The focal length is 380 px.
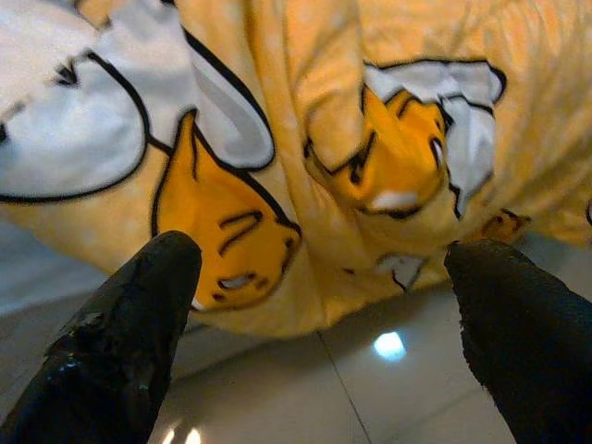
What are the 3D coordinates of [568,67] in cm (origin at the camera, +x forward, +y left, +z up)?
(39.9, -29.4, 16.2)

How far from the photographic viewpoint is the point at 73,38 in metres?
0.293

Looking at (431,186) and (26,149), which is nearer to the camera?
(26,149)

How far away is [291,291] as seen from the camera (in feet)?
1.142

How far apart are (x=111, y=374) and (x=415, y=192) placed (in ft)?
0.897

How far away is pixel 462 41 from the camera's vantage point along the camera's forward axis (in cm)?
34.9

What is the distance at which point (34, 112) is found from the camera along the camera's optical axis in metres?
0.249

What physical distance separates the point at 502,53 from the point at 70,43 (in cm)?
38.3

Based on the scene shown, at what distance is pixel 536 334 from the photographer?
0.067 metres

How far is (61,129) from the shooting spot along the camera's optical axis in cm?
24.9

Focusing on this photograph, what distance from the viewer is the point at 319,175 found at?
0.967 ft

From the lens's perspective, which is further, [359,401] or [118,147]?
[359,401]

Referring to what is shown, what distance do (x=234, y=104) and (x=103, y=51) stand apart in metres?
0.108

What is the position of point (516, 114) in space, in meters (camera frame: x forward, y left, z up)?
(0.377, -0.226, 0.106)

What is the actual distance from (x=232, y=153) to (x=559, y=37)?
0.374 meters

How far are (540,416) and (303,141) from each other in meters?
0.235

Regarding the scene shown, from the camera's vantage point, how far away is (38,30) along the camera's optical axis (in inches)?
11.60

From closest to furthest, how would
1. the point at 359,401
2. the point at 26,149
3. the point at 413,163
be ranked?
the point at 26,149 → the point at 413,163 → the point at 359,401

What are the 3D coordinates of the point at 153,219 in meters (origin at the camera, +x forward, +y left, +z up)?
(0.272, 0.102, -0.001)

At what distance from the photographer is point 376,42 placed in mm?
328

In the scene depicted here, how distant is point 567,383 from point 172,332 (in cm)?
7.1

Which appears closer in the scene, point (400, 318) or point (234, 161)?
point (234, 161)

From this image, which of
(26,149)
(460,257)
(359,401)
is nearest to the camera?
(460,257)
